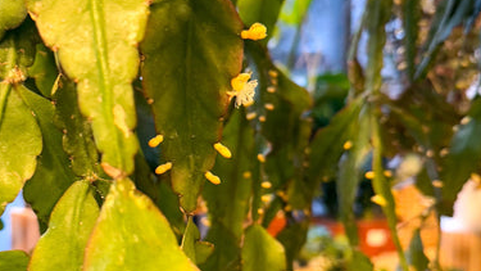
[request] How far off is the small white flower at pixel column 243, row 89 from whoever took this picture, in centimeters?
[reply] The camera is 47.2 centimeters from the small white flower at pixel column 243, row 89.
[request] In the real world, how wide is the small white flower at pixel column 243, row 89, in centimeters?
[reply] 1.5 centimeters
